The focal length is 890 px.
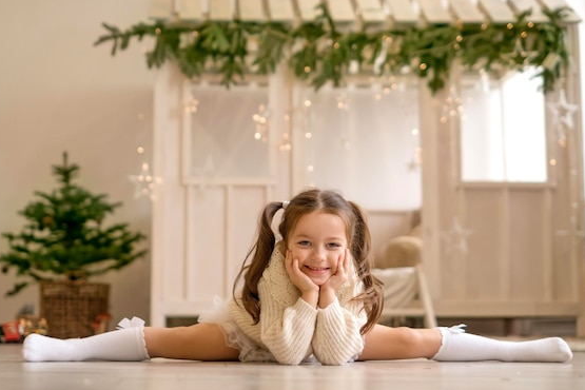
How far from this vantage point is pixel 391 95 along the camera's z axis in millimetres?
4691

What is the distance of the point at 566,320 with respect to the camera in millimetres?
4876

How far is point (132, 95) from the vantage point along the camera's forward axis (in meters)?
5.60

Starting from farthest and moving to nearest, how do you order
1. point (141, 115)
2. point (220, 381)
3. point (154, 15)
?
point (141, 115) → point (154, 15) → point (220, 381)

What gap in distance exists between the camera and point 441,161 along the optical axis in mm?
4578

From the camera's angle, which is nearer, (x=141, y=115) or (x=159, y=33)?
(x=159, y=33)

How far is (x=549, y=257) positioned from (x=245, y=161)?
1.63 metres

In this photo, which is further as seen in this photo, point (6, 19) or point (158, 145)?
point (6, 19)

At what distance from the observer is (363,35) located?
4487 mm

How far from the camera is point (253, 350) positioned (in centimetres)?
230

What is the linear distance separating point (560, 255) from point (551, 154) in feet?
1.71

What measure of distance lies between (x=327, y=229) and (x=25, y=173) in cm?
377

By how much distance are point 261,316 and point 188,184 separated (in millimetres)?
2388

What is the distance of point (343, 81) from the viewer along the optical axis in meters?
4.67

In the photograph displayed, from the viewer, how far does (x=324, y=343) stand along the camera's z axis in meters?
2.12

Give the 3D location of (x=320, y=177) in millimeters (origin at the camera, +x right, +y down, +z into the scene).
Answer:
(149, -91, 4683)

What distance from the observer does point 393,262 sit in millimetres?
4677

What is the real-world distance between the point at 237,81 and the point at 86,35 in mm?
1556

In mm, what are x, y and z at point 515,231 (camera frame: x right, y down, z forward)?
(1146, 187, 4589)

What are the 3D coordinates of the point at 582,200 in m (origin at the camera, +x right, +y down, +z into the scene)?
(1.48, 0.03, 4.57)

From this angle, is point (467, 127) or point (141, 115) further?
point (141, 115)

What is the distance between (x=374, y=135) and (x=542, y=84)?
2.93 feet

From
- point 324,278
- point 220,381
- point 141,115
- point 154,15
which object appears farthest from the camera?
point 141,115
